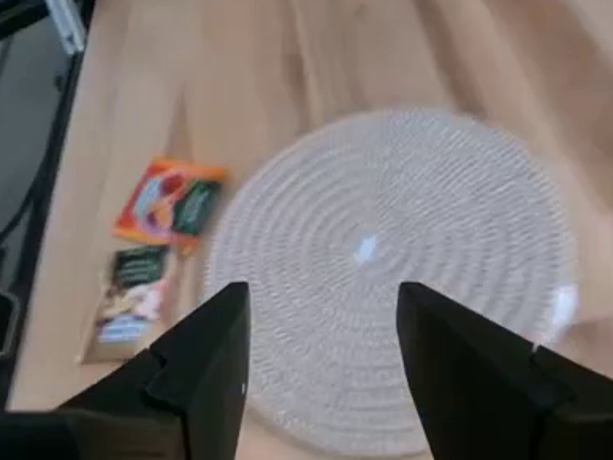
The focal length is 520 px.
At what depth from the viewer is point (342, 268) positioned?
0.275 metres

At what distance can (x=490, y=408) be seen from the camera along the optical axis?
0.070m

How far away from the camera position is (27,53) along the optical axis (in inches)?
96.77

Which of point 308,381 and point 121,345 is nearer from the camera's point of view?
point 308,381

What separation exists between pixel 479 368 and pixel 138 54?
18.93 inches

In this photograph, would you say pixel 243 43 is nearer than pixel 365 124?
No

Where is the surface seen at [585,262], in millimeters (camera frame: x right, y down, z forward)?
(127, 15, 238)

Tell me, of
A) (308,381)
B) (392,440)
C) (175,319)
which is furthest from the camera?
(175,319)

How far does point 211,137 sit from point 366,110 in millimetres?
118

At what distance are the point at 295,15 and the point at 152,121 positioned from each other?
147mm

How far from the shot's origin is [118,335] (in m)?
0.311

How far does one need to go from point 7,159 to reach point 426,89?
215.1cm

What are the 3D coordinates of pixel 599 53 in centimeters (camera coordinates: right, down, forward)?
(16.6, -10.1, 29.3)

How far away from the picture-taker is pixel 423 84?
1.076 feet

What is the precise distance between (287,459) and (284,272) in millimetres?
95

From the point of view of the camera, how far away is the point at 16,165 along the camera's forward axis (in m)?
1.966

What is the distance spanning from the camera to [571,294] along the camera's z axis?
0.231 m

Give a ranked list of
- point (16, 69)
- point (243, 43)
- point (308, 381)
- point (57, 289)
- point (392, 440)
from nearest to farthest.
point (392, 440) < point (308, 381) < point (57, 289) < point (243, 43) < point (16, 69)

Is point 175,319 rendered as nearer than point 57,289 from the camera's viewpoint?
Yes

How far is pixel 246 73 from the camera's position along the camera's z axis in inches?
15.73

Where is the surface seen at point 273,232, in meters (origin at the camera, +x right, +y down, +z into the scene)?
(-0.020, 0.001, 0.303)

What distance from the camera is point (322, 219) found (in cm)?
29.6

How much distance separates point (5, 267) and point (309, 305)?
0.239 m
